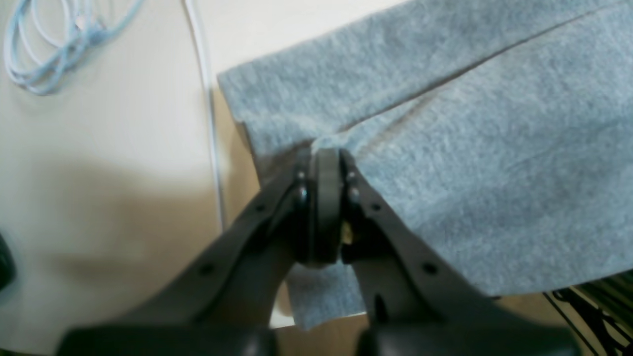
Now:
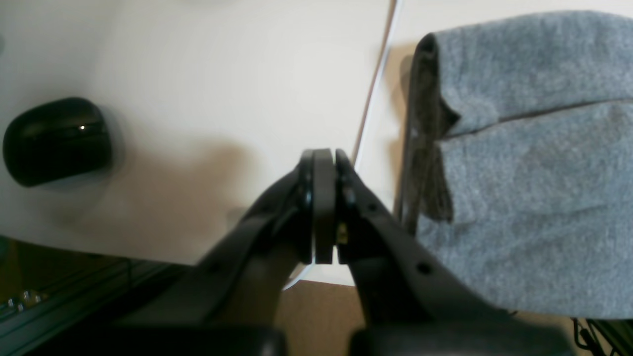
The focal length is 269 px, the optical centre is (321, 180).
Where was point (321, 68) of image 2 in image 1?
[156, 125]
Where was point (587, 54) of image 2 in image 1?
[380, 54]
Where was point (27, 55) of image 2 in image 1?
out of view
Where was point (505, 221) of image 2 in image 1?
hidden
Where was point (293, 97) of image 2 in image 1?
[141, 158]
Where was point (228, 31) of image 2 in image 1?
[66, 111]
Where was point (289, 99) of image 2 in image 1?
[138, 161]
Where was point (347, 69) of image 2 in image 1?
[179, 120]
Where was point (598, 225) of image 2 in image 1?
[445, 207]
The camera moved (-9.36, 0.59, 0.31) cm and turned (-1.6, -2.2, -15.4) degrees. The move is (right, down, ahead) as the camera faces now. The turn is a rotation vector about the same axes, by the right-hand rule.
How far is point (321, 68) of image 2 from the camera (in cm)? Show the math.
In image 1: (156, 125)
Lens distortion: small
With the camera's turn undone = (156, 125) rotated by (1.6, 2.2, 15.4) degrees = (190, 78)
Disparity in x = 190 - 321 = -131 px
Pixels from centre = 190 - 321 = -131 px
Depth = (focal length × move right - pixels from centre × move ahead) / disparity = (269 × (-9.36) - (-131) × 0.31) / (-131) = (-2517.84 - (-40.61)) / (-131) = -2477.23 / (-131) = 18.9 cm
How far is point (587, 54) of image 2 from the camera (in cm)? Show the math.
In image 1: (380, 54)
Lens distortion: small
With the camera's turn undone = (380, 54) rotated by (1.6, 2.2, 15.4) degrees = (425, 65)
Disparity in x = 425 - 587 = -162 px
Pixels from centre = 425 - 321 = 104 px
Depth = (focal length × move right - pixels from centre × move ahead) / disparity = (269 × (-9.36) - 104 × 0.31) / (-162) = (-2517.84 - 32.24) / (-162) = -2550.08 / (-162) = 15.7 cm
